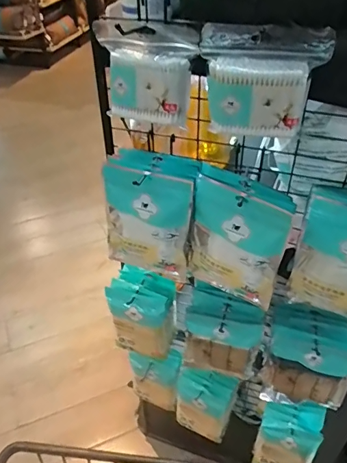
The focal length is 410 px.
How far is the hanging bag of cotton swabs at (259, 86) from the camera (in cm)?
43.7
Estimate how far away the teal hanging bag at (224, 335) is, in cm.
71.8
